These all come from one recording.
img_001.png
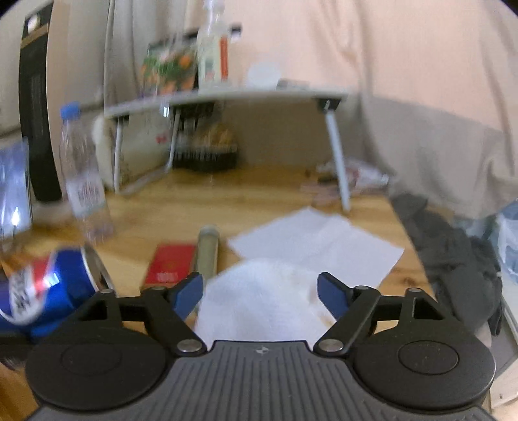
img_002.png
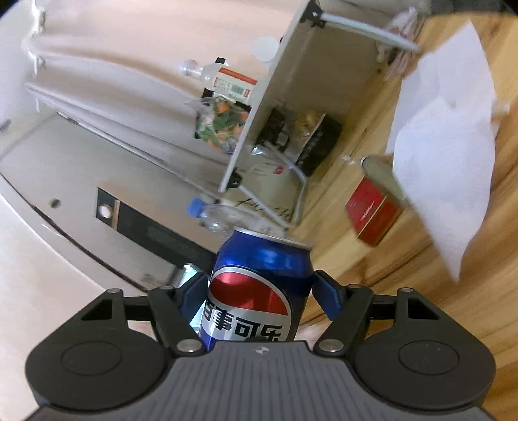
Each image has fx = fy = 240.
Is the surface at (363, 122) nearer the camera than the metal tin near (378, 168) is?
no
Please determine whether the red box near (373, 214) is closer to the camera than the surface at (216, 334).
no
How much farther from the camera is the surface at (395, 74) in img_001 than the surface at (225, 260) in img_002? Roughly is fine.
33 centimeters
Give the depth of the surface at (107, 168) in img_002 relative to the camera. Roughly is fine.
about 79 centimeters
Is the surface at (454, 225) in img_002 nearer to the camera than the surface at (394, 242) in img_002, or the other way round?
the surface at (454, 225) in img_002
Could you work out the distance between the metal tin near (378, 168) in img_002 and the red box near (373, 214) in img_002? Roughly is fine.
about 6 centimeters
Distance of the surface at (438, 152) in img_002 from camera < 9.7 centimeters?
no
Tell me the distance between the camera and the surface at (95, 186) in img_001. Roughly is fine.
about 29 centimeters
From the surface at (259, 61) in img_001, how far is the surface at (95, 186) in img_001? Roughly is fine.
about 49 centimeters
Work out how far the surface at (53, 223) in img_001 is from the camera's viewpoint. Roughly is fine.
about 37 centimeters
